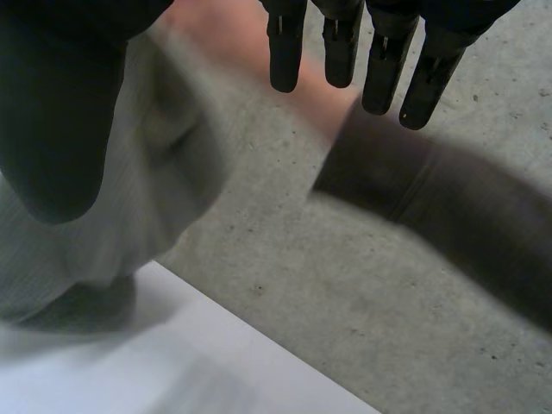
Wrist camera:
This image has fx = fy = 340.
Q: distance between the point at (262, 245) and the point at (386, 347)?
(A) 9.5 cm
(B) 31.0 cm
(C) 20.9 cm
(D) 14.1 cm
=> B
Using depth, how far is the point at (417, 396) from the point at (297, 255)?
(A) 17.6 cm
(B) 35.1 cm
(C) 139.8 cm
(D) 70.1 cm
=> B
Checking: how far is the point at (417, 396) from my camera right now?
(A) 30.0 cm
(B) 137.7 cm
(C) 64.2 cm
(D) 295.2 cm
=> C
